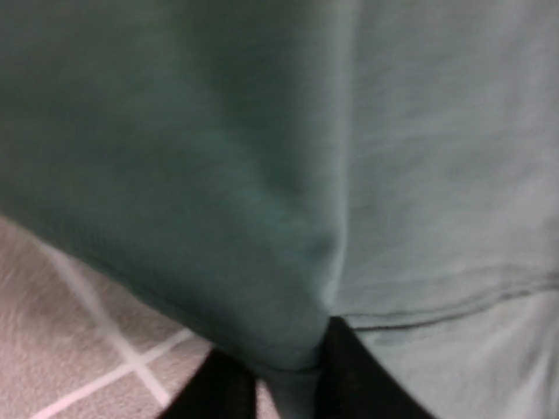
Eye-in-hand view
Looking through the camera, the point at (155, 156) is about 0.106 m away.
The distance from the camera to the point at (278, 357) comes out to 0.100 m.
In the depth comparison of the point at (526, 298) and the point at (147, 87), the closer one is the point at (147, 87).
